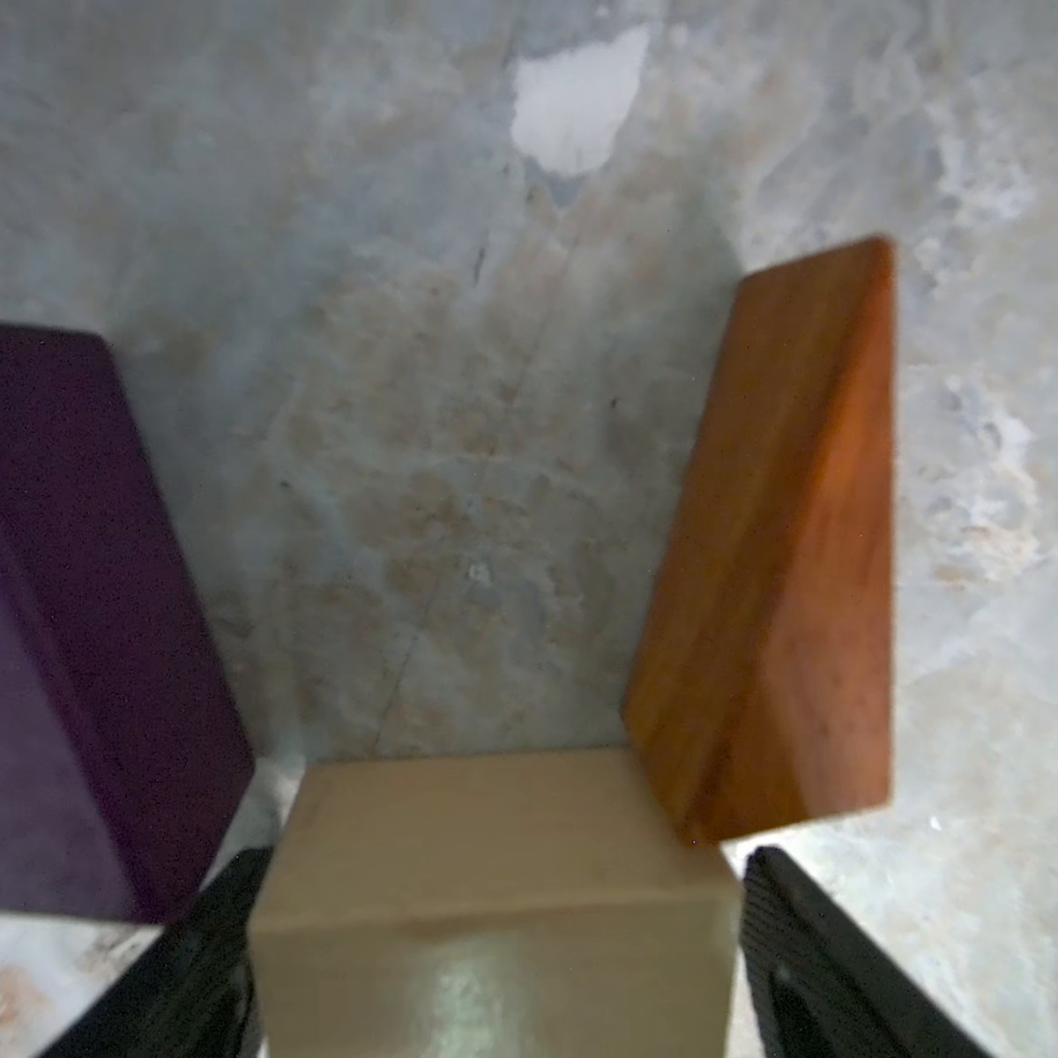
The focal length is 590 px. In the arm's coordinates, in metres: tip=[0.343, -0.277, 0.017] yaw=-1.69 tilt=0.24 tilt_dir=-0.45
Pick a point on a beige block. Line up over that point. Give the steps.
Beige block: pixel (490, 909)
Going straight down, the gripper lands at: (505, 875)
Gap right in the picture ≈ -0.004 m
Gap up in the picture ≈ 0.017 m (measured in the arm's xy plane; from this camera angle, the point appears below the landing spot)
Picture right, in the arm's axes = (cos(yaw), sin(yaw)) = (cos(-1.69), sin(-1.69)) = (-0.119, -0.993)
Picture up, in the arm's axes = (-sin(yaw), cos(yaw)) = (0.993, -0.119)
Move = gap right · picture right + gap up · picture up = -0.004 · (-0.119, -0.993) + 0.017 · (0.993, -0.119) = (0.017, 0.002) m
New position = tip + move = (0.343, -0.277) + (0.017, 0.002) = (0.360, -0.275) m
Length of the move = √(0.017² + 0.002²) = 0.017 m
Already lined up (within 0.02 m)? 0.017 < 0.02, so yes
